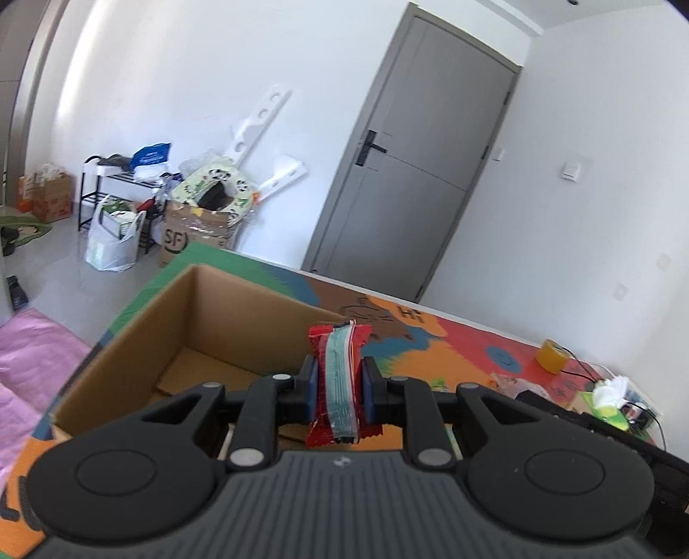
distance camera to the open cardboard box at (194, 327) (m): 0.286
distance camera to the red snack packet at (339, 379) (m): 0.119
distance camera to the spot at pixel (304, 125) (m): 1.683
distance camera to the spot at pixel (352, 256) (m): 2.080
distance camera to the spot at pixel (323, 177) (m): 1.833
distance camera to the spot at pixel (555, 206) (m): 1.169
